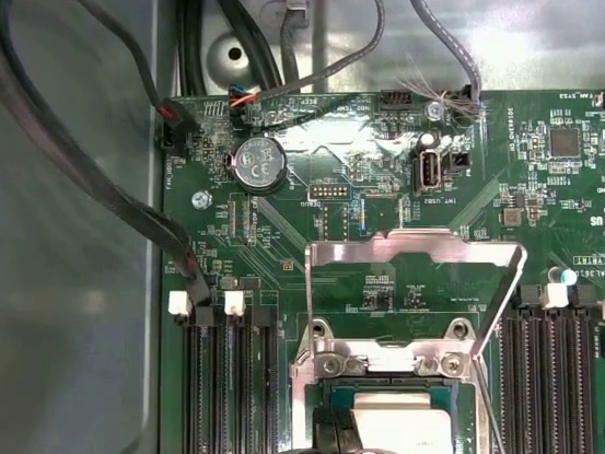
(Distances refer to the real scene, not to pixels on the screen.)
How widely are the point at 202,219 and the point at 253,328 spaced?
48 mm

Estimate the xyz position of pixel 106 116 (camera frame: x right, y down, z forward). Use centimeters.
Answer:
(-6.3, -3.6, 14.2)

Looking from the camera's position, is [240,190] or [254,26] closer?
[240,190]

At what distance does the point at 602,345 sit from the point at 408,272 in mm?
74

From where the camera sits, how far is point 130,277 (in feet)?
0.510

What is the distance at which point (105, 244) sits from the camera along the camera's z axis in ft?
0.454

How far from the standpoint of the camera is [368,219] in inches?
6.77

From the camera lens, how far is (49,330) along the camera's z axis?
0.109 meters

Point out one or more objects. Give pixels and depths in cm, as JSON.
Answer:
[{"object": "green motherboard", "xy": [293, 239], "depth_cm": 17.3}]

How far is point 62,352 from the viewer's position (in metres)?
0.115

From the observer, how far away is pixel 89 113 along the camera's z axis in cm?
13.1

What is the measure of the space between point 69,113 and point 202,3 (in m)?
0.109

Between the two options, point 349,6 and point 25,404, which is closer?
point 25,404

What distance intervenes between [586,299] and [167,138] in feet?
0.546

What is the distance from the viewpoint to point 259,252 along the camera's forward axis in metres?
0.173

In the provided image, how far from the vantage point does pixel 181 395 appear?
16.8 cm

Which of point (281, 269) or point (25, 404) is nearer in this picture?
point (25, 404)

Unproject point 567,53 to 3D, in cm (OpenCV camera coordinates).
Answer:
(11.7, -7.7, 18.8)
